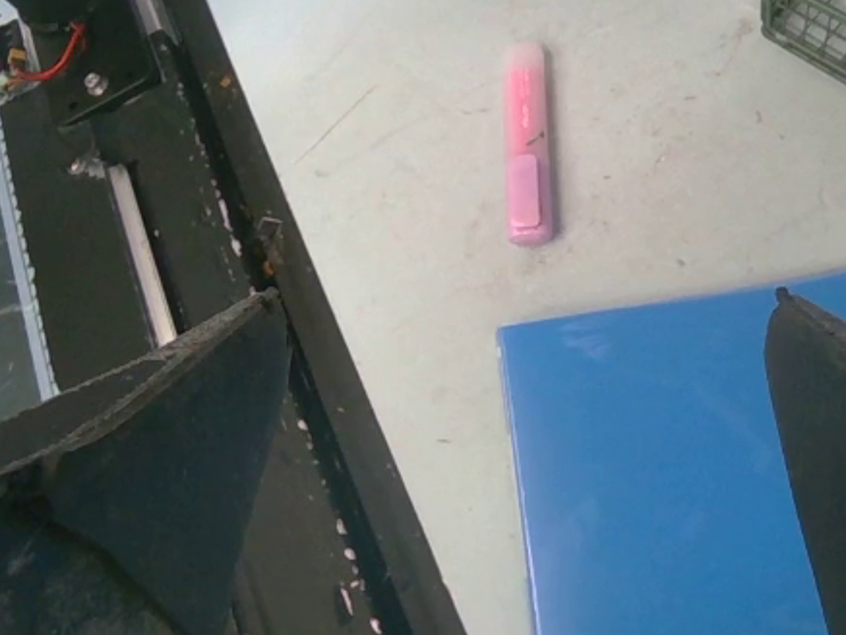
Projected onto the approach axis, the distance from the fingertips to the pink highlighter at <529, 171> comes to 20.6 centimeters.
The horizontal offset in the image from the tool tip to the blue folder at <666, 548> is 5.8 centimeters to the right.
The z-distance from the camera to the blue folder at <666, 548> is 34.9 centimeters.
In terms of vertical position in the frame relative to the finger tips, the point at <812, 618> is further down.
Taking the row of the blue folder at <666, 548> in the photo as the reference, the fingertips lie above it.
